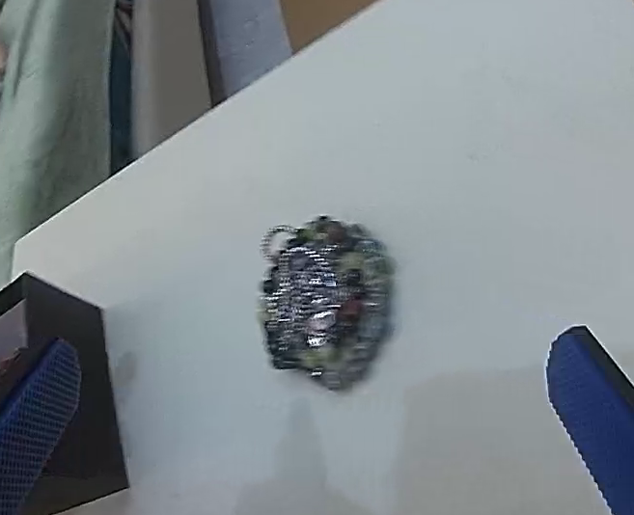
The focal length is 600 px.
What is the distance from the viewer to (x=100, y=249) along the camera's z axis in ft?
1.222

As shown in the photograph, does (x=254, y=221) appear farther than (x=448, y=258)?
Yes

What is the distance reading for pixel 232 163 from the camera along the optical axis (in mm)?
336

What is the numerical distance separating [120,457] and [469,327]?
0.635 feet

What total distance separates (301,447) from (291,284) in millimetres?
73

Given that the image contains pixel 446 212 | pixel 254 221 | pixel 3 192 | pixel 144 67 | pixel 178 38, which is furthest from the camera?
pixel 178 38

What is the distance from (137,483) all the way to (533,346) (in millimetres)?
207

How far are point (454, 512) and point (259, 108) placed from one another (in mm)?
245

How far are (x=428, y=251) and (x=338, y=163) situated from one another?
0.237 feet

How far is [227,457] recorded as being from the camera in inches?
10.48

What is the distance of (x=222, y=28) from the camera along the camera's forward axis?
1.206 metres

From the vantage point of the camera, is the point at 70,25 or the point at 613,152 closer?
the point at 613,152

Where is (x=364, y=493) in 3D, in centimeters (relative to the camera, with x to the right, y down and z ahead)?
(1.9, 9.6, 22.6)

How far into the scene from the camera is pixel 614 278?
0.201m

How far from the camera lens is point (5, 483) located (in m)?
0.085

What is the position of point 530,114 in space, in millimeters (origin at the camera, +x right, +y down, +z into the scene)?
(94, -61, 244)

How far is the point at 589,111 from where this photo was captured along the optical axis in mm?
228

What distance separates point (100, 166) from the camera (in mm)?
600

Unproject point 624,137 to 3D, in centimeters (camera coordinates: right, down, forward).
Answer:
(12.6, -4.5, 21.5)

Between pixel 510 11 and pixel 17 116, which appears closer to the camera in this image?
pixel 510 11

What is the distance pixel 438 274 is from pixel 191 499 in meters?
0.157

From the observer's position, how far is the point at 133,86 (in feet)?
2.540

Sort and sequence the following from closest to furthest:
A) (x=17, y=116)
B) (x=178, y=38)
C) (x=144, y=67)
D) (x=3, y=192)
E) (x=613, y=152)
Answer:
(x=613, y=152), (x=3, y=192), (x=17, y=116), (x=144, y=67), (x=178, y=38)
